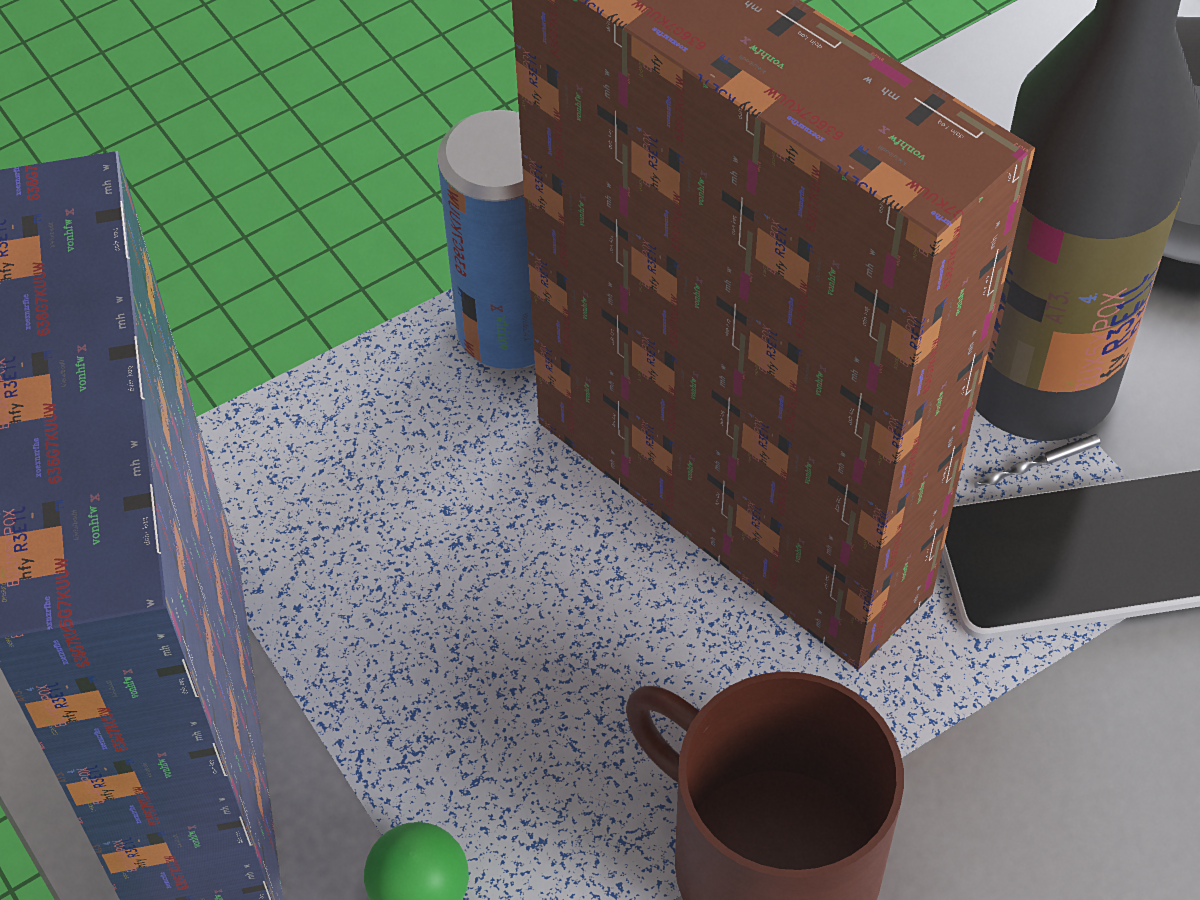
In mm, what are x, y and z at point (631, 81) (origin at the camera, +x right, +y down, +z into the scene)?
(11, -133, 777)

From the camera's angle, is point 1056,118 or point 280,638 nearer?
point 1056,118

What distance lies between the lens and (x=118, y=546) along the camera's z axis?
26.16 inches

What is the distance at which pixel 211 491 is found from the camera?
2.955ft

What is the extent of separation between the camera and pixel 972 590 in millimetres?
967

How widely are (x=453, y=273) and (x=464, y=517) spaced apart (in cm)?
11.4

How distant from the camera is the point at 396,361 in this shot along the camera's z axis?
105.3cm

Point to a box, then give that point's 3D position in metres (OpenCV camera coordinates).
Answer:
[764, 287], at (0.061, -0.061, 0.802)

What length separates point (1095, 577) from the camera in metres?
0.97

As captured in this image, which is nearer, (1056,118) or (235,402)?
(1056,118)

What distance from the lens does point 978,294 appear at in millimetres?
772

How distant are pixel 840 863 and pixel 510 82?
1.29 m

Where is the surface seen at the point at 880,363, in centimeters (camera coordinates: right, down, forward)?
(10.1, -3.1, 77.8)

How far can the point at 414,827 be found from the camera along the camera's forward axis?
2.869 ft

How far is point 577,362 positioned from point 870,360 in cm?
20.6

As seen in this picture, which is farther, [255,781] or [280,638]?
[280,638]

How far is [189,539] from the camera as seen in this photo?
2.511ft

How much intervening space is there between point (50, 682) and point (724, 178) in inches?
11.54
